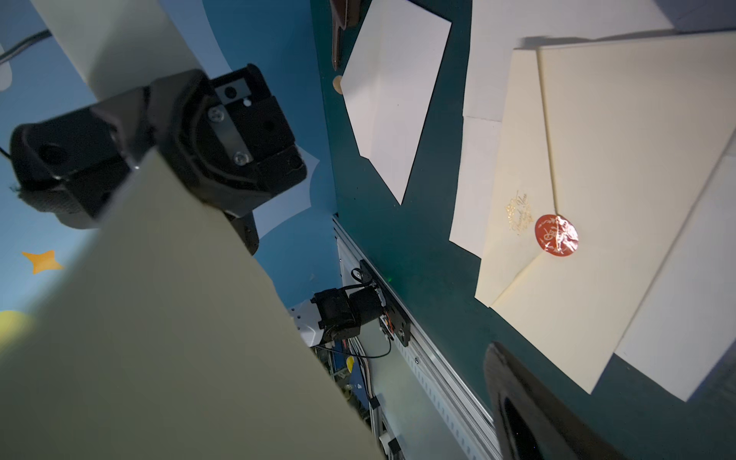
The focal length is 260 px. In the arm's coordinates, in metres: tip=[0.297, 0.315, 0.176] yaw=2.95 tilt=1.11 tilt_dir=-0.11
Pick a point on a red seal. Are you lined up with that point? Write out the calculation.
Red seal: at (557, 234)
Spot straight below the gripper: (613, 239)
Gap right in the image ≈ -0.029 m
Gap up in the image ≈ -0.015 m
Image right, in the arm's axes = (cos(yaw), sin(yaw)) = (cos(2.95), sin(2.95)) = (-0.982, 0.190)
Image up, in the arm's axes = (-sin(yaw), cos(yaw)) = (-0.190, -0.982)
Move = gap right × image right + gap up × image up = -0.029 × (-0.982, 0.190) + (-0.015) × (-0.190, -0.982) = (0.031, 0.009) m
New position = tip + move = (0.297, 0.315) + (0.031, 0.009) = (0.328, 0.324) m
Distance to move = √(0.031² + 0.009²) = 0.032 m
Lined up (within 0.02 m)? 0.032 ≥ 0.02, so no
